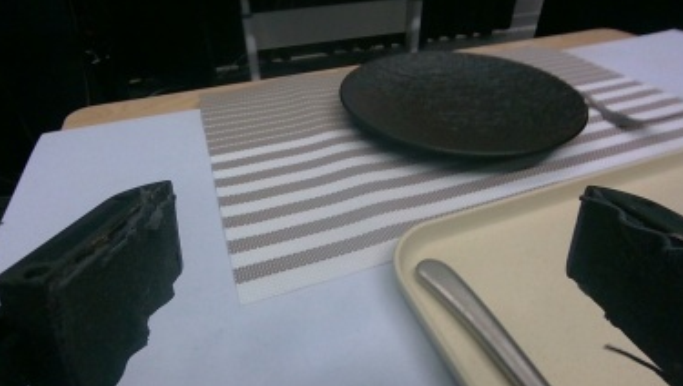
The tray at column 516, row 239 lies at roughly 23.3 cm from the camera.
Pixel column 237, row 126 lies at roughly 35.0 cm from the camera.
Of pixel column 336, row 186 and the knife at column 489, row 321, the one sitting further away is pixel column 336, row 186.
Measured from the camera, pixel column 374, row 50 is 223.2 cm away.
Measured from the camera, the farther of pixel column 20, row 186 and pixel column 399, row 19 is pixel column 399, row 19.
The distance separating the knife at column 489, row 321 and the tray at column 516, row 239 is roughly 6.6 cm.
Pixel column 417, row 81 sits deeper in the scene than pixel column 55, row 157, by 8.3 cm.
